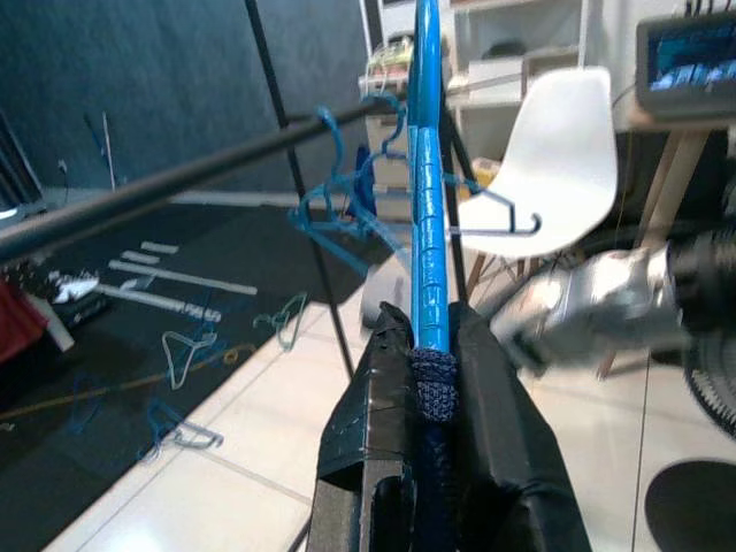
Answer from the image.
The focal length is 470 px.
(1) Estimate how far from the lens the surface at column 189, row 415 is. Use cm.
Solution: 130.3 cm
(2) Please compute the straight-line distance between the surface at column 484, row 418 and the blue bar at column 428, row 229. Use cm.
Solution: 5.4 cm
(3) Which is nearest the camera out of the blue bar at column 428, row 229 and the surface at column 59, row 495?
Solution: the blue bar at column 428, row 229
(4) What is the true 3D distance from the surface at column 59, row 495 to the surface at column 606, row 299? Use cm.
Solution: 132.9 cm
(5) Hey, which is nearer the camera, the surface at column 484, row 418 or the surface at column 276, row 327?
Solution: the surface at column 484, row 418
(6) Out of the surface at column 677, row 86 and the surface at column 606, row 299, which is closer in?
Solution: the surface at column 606, row 299
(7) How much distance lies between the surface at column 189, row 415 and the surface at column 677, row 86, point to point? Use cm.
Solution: 145.0 cm
